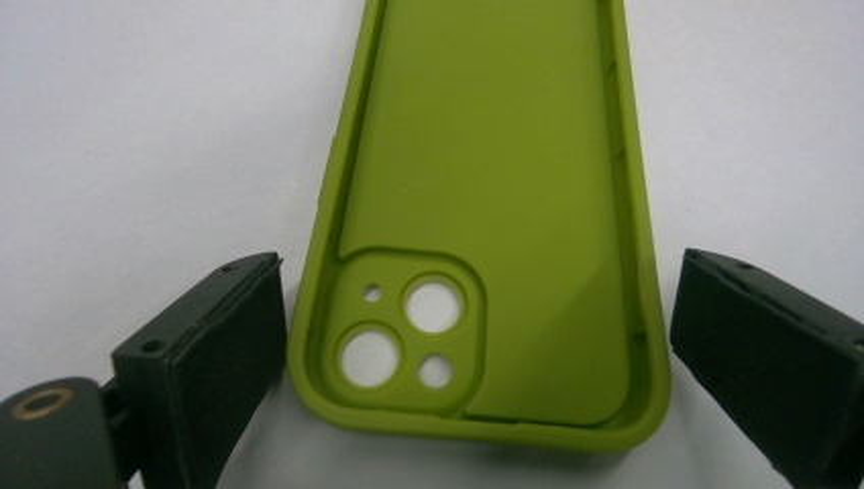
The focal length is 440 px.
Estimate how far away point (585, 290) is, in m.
0.105
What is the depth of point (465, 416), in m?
0.093
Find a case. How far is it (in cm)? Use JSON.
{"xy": [490, 204], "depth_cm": 11.4}
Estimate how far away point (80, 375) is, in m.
0.095
